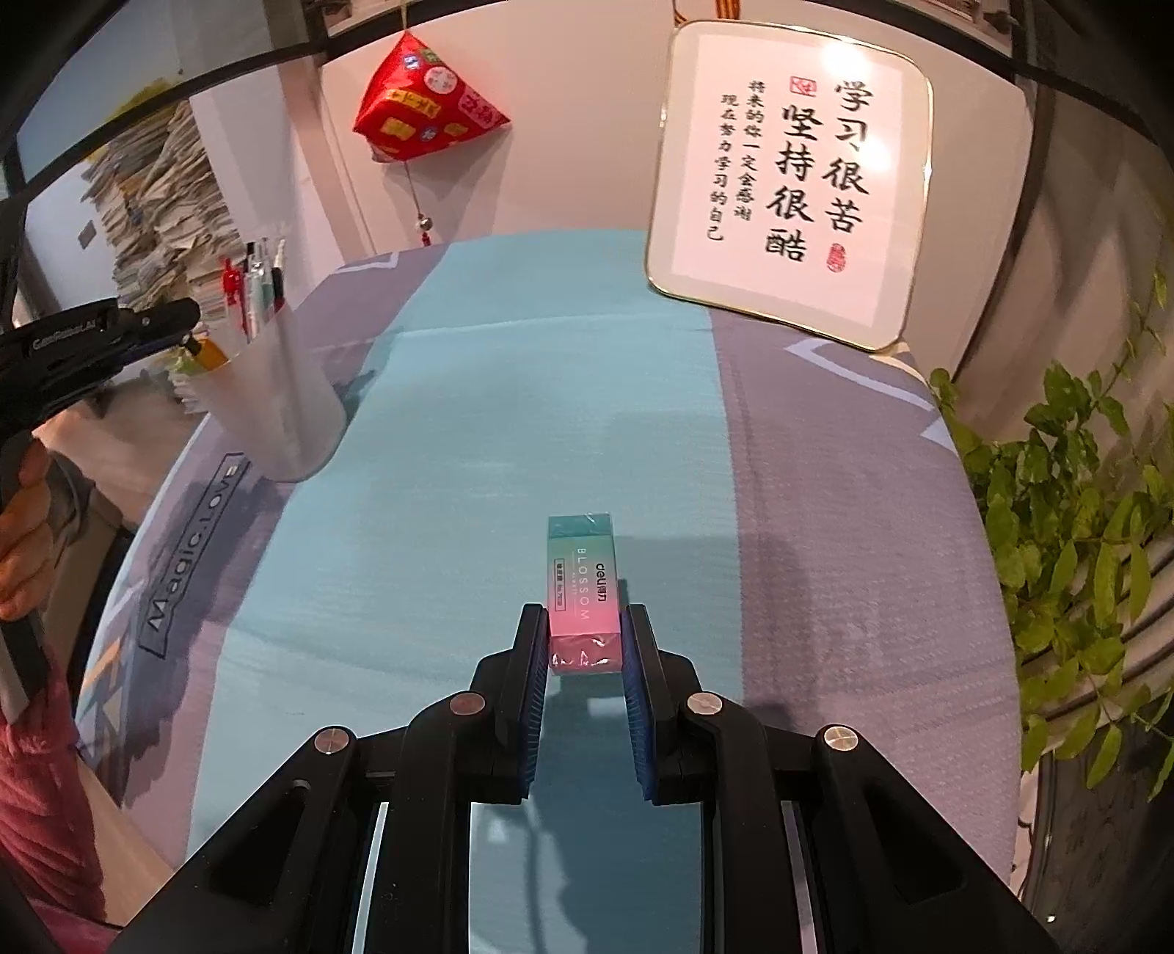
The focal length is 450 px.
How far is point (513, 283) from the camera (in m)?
0.34
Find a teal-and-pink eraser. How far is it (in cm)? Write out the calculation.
Pixel: (584, 588)
Endpoints: (580, 515), (585, 672)
Apparent span = √((585 - 580)² + (672 - 515)²) = 157 px
Physical span ≈ 4.7 cm
Depth = focal length × physical span / apparent span = 450 × 4.7 / 157 = 13.5 cm
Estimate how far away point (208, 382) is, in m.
0.17
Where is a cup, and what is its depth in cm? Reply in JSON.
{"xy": [272, 397], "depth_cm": 19.9}
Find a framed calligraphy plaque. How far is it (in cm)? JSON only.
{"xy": [789, 184], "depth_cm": 22.6}
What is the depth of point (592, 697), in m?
0.16
